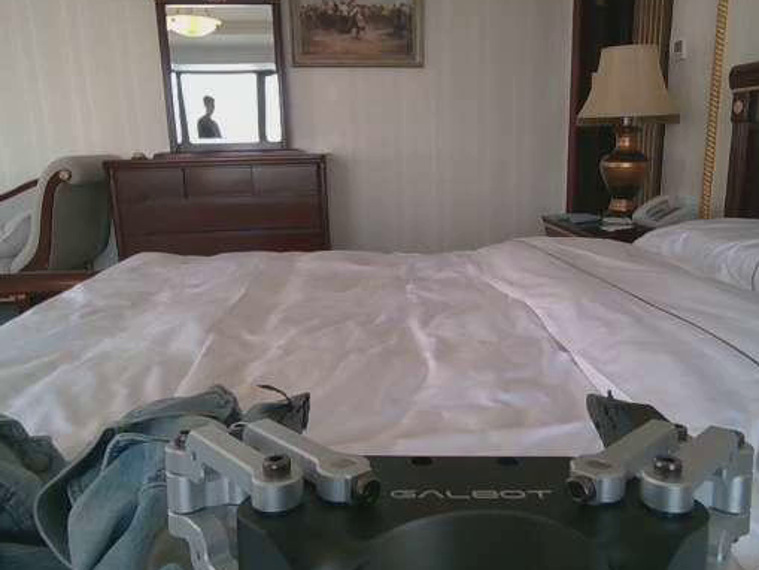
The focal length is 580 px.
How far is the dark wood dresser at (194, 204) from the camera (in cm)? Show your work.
True size ≈ 112.6 cm
Edges: (114, 208), (326, 198)
Size in pixels = √((326 - 114)² + (208 - 198)²) = 212 px
Depth = focal length · true size / size in pixels = 580 · 112.6 / 212 = 308.1 cm
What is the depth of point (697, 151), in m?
2.419
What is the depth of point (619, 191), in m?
2.600
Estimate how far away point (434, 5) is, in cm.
355.7
